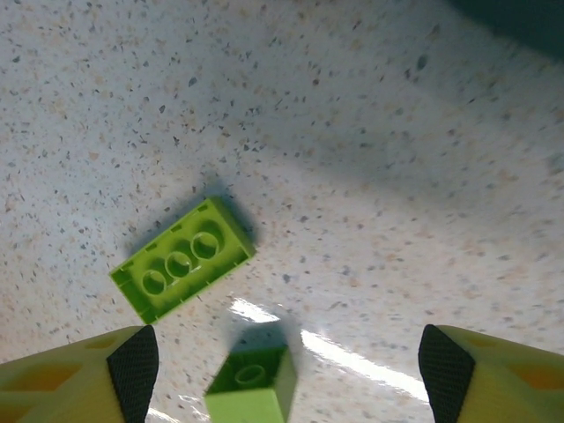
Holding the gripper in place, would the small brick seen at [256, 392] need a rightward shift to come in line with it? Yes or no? Yes
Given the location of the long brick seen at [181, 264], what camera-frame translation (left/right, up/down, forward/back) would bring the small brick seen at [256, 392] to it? 3.6 centimetres left, 4.7 centimetres up and 2.2 centimetres forward
